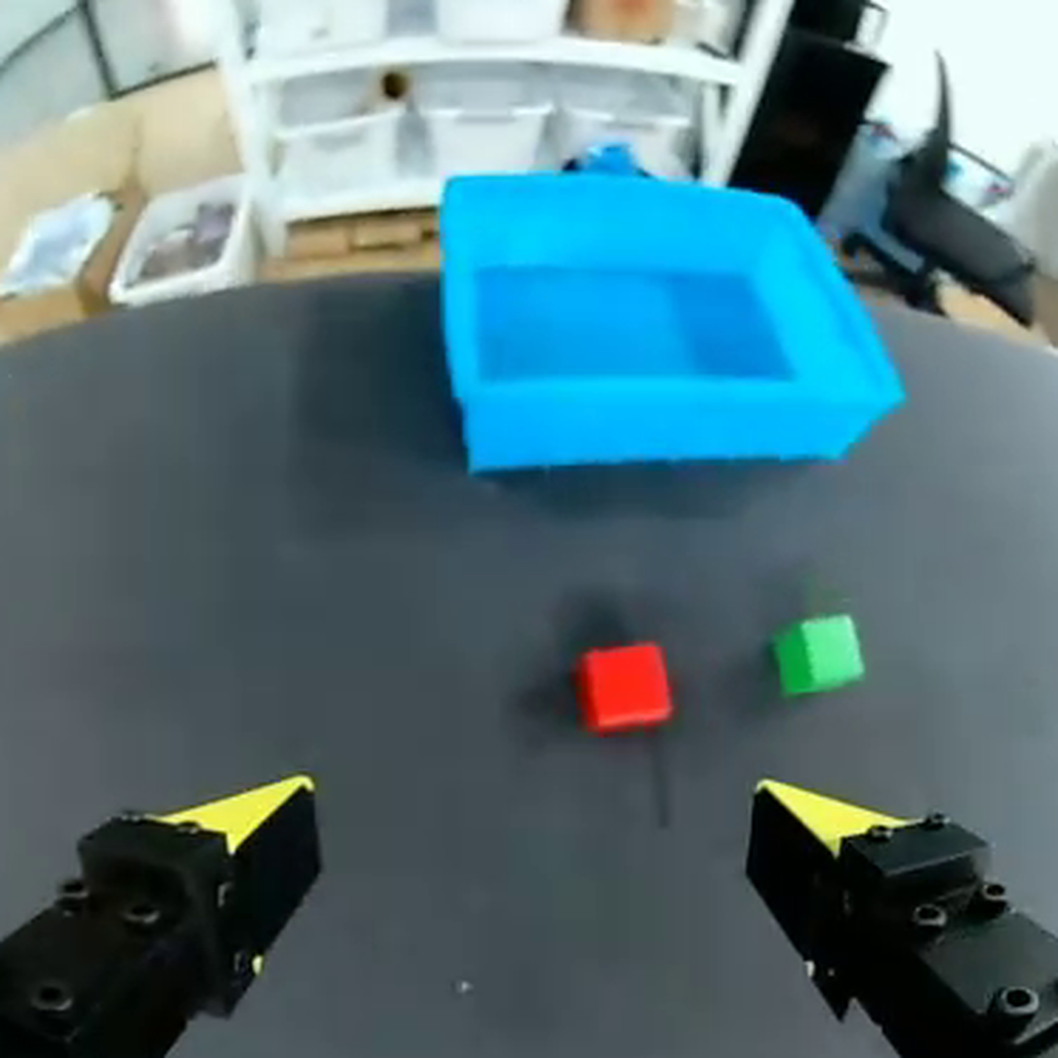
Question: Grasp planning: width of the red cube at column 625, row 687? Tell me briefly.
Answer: About 3.8 cm, judging by the image.

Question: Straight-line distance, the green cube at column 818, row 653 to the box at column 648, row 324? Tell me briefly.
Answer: It's about 22.2 cm.

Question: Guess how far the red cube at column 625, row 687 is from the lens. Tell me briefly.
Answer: Roughly 23.8 cm.

